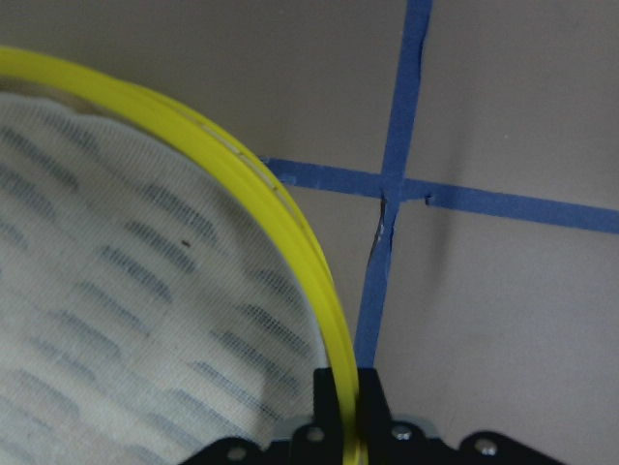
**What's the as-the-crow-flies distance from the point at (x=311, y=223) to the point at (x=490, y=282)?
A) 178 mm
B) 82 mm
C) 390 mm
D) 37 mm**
B)

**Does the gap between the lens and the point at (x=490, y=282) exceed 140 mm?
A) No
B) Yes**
B)

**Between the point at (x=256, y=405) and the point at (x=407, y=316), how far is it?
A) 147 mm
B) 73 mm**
B)

